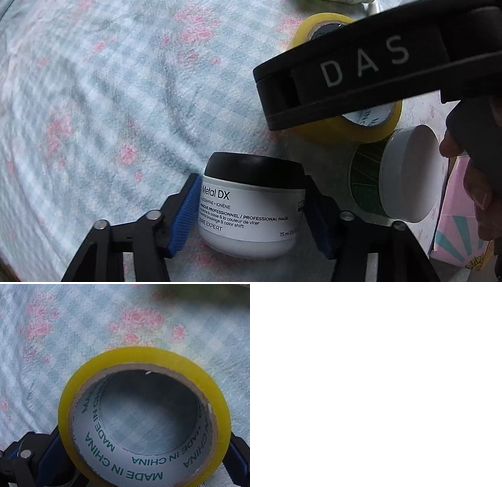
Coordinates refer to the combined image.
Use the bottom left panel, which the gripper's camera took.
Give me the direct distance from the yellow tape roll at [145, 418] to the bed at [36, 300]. 0.137 metres.
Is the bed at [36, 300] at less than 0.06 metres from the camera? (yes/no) No.
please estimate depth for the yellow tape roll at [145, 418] 0.112 metres.
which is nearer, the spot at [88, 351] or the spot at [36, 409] The spot at [88, 351].
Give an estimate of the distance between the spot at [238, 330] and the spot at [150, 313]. 0.063 metres.
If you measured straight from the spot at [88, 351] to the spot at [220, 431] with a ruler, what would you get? 0.098 metres.
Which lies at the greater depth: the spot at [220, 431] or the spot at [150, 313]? The spot at [150, 313].
